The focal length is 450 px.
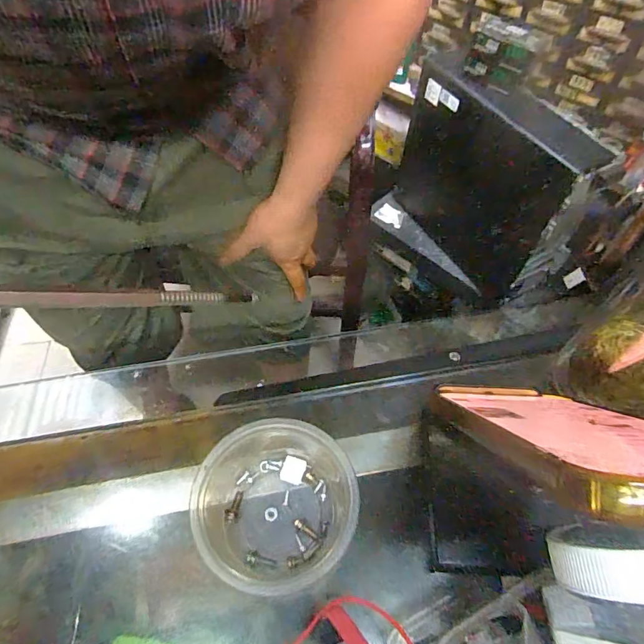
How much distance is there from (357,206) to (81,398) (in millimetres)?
691

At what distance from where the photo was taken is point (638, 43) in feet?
2.188

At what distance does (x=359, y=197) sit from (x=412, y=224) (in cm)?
14.0

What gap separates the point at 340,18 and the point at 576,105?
57.2 cm

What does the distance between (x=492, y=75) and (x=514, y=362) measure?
1.559ft

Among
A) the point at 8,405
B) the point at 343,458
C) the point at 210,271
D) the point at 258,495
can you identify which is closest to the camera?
the point at 343,458

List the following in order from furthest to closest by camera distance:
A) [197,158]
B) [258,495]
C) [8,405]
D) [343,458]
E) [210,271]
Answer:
[8,405] → [210,271] → [197,158] → [258,495] → [343,458]

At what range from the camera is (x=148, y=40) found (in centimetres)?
24.5

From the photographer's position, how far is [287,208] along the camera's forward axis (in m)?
0.499

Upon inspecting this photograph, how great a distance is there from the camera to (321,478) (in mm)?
252

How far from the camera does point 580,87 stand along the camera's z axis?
740mm

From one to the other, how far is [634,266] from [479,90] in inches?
12.48

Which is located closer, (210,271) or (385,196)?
(210,271)

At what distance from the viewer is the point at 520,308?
31.60 inches

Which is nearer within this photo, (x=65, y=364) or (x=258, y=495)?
(x=258, y=495)

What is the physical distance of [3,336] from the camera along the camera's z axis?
123.7cm

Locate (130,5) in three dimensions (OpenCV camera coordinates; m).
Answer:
(-0.092, -0.152, 0.217)

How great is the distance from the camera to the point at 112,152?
17.67 inches

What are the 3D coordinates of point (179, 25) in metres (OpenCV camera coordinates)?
(-0.076, -0.158, 0.239)

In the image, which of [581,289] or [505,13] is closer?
[581,289]

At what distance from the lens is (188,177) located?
48.8 centimetres

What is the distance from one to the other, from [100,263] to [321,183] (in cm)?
29.9

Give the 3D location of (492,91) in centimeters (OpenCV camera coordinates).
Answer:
(23.3, -31.6, 61.7)
